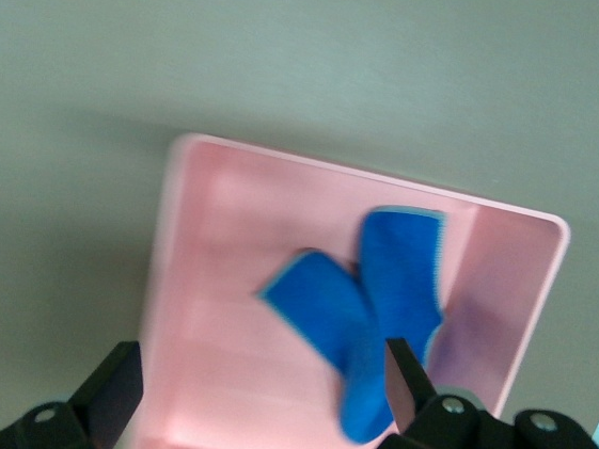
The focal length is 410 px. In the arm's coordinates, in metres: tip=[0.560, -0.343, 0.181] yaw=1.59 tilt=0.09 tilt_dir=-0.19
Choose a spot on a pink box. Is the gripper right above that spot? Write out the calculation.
Pink box: at (236, 382)
Where the gripper would land: (280, 221)
Error right in the image ≈ -0.043 m
Error up in the image ≈ -0.153 m
Image right, in the arm's axes = (cos(yaw), sin(yaw)) = (cos(1.59), sin(1.59)) = (-0.019, 1.000)
Image up, in the arm's axes = (-sin(yaw), cos(yaw)) = (-1.000, -0.019)
Move = error right * image right + error up * image up = -0.043 * (-0.019, 1.000) + (-0.153) * (-1.000, -0.019) = (0.154, -0.040) m
Goal = tip + move = (0.560, -0.343) + (0.154, -0.040) = (0.714, -0.383) m
Length of the move = sqrt(0.154^2 + (-0.040)^2) = 0.159 m
Lined up (within 0.02 m)? 0.159 >= 0.02, so no
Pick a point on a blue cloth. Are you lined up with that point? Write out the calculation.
Blue cloth: at (345, 315)
Where the gripper would land: (280, 221)
Error right in the image ≈ 0.053 m
Error up in the image ≈ -0.074 m
Image right, in the arm's axes = (cos(yaw), sin(yaw)) = (cos(1.59), sin(1.59)) = (-0.019, 1.000)
Image up, in the arm's axes = (-sin(yaw), cos(yaw)) = (-1.000, -0.019)
Move = error right * image right + error up * image up = 0.053 * (-0.019, 1.000) + (-0.074) * (-1.000, -0.019) = (0.073, 0.054) m
Goal = tip + move = (0.560, -0.343) + (0.073, 0.054) = (0.633, -0.289) m
Length of the move = sqrt(0.073^2 + 0.054^2) = 0.091 m
Lined up (within 0.02 m)? 0.091 >= 0.02, so no
